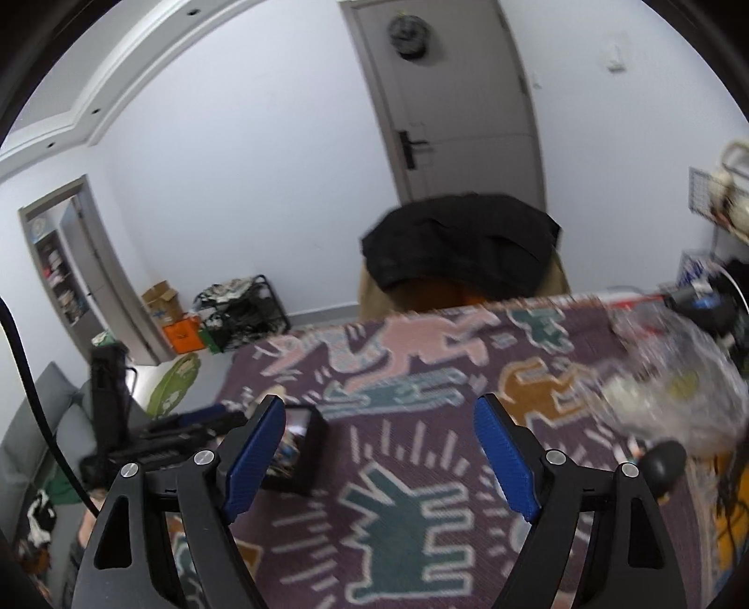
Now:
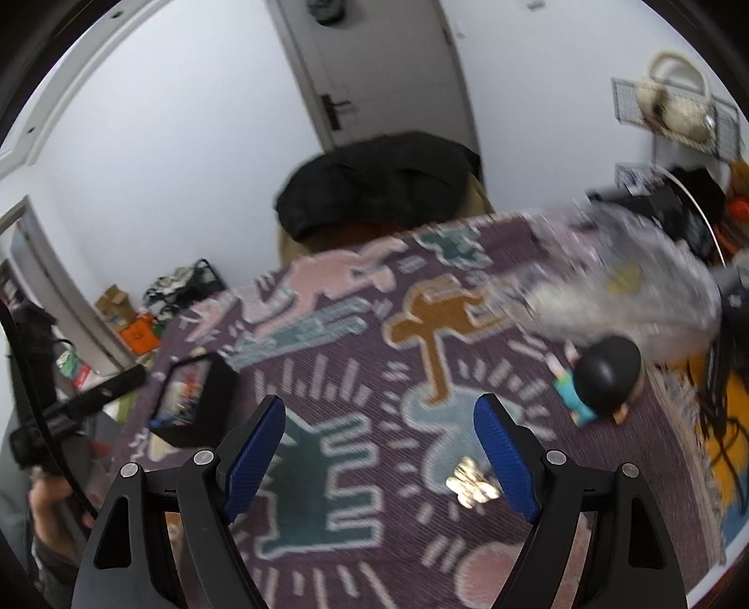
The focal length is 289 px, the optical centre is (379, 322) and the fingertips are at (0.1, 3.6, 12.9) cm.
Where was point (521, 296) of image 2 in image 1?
[598, 388]
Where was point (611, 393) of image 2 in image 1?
[660, 484]
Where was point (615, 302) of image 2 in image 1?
[674, 406]
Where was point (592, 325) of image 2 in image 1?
[654, 426]
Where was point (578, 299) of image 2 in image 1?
[645, 399]
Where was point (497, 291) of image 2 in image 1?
[579, 379]
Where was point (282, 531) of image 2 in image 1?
[375, 580]
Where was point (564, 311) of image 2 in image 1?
[632, 408]
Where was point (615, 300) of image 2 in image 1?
[674, 404]
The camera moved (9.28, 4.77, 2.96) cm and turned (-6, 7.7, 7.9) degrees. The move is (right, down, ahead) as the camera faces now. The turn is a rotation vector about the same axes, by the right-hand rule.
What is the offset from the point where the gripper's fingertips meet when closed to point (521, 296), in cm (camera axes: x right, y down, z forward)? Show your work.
Same point in image 1: (598, 388)
Lens distortion: too large to triangulate
Estimated depth ≈ 29.5 cm
Right of the camera ≈ 16.0 cm
Down from the camera ≈ -2.9 cm
Offset = (right, down, depth) − fingertips = (16.0, -2.9, 29.5) − (0.1, 3.6, 12.9) = (15.9, -6.5, 16.6) cm
If I closed now, would that point be between the fingertips? no
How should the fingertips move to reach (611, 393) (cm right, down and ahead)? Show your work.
Same point in image 1: (660, 484)
Lens distortion: too large to triangulate
Estimated depth ≈ 15.2 cm
Right of the camera ≈ 16.6 cm
Down from the camera ≈ 5.1 cm
Offset = (right, down, depth) − fingertips = (16.6, 5.1, 15.2) − (0.1, 3.6, 12.9) = (16.5, 1.5, 2.3) cm
If I closed now, would that point be between the fingertips? no
